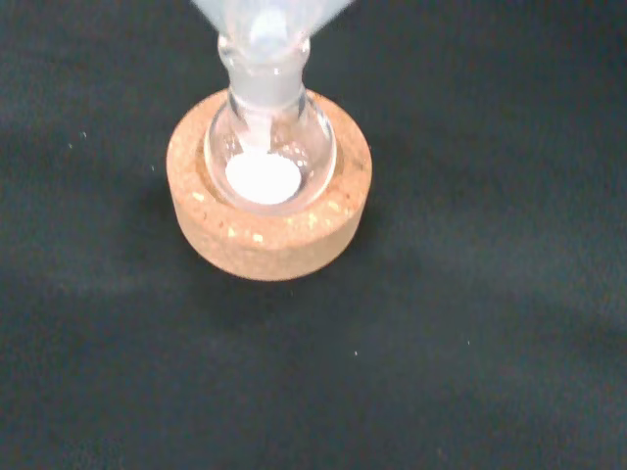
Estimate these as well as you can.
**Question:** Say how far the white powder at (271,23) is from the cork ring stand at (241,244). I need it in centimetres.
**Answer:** ~8.5 centimetres

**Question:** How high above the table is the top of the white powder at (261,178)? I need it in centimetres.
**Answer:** It reaches 4.2 centimetres.

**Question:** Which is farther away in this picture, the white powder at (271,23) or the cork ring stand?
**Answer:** That would be the cork ring stand.

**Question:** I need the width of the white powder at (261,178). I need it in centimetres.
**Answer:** It's about 1.9 centimetres across.

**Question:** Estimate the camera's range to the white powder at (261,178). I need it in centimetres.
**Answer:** That's 21.9 centimetres.

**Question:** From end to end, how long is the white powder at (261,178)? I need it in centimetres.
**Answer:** around 2.7 centimetres

